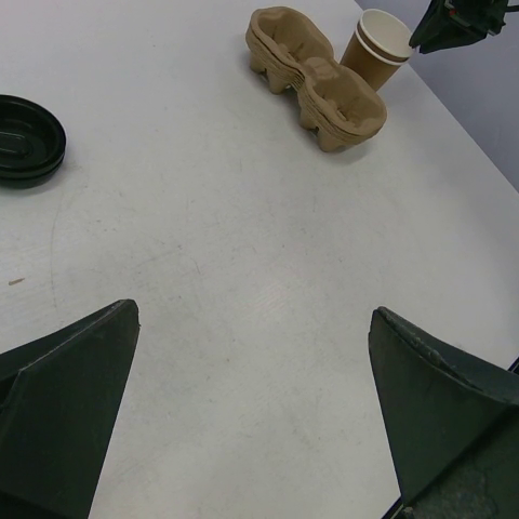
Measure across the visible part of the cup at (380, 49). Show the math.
True size ≈ 7.5 cm
Opposite edges: (355, 29), (400, 65)
Size in the image = √((400 - 355)² + (65 - 29)²) = 58 px
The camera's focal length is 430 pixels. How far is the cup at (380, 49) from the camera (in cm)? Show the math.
Depth = focal length · true size / size in the image = 430 · 7.5 / 58 = 55.6 cm
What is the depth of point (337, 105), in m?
0.579
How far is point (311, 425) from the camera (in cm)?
39.5
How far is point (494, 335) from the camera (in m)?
0.535
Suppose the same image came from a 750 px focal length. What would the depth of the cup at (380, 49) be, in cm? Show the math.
Depth = focal length · true size / size in the image = 750 · 7.5 / 58 = 97.0 cm
